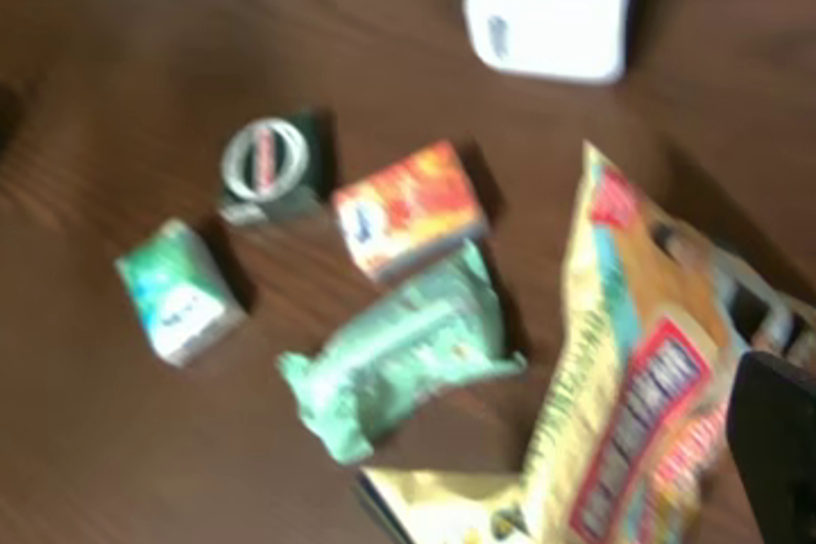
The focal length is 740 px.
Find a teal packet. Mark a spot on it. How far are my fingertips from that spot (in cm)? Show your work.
Where the fingertips would meet: pixel (329, 441), depth ≈ 9.5 cm
Teal packet: pixel (420, 345), depth ≈ 35.6 cm
Forward = object depth − fingertip depth = 35.6 − 9.5 = 26.1 cm
Right of the fingertips ≈ 4.3 cm
Down from the fingertips ≈ 5.0 cm
Total distance = √(forward² + right² + down²) = √(26.1² + 4.3² + 5.0²) = 26.9 cm
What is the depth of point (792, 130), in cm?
37.9
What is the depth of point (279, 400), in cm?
40.8
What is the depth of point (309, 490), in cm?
37.8
